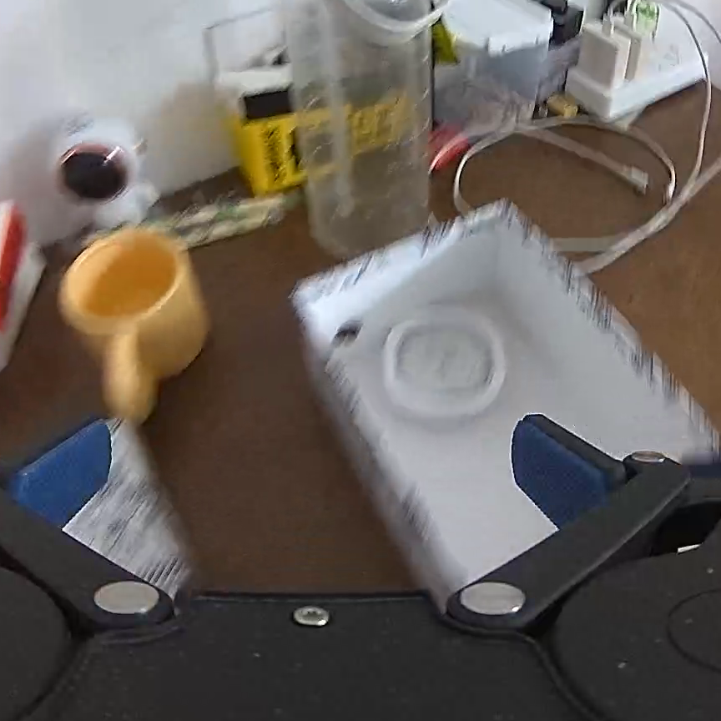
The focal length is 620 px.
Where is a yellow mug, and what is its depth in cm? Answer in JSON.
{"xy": [129, 291], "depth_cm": 44.7}
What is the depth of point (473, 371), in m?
0.386
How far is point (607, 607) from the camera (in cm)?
5.5
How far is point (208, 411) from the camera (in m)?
0.417
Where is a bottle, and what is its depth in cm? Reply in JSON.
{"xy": [357, 8], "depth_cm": 33.9}
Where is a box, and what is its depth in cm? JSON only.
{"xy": [454, 333], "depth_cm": 40.4}
